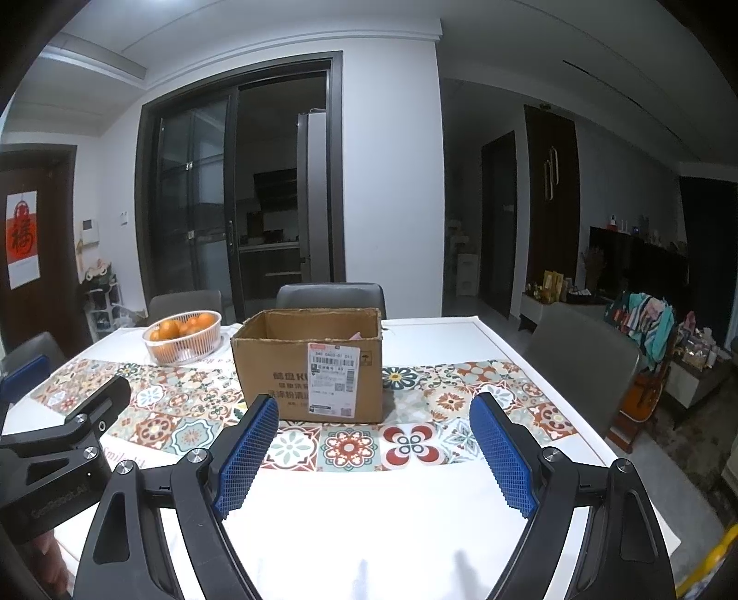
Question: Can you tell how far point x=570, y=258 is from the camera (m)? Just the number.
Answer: 2.39

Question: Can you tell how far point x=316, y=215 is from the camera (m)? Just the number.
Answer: 1.70

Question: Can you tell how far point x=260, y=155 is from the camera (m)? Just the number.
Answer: 3.16

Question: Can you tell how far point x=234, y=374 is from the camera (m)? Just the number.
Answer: 0.59

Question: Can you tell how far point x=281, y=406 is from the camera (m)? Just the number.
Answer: 0.43

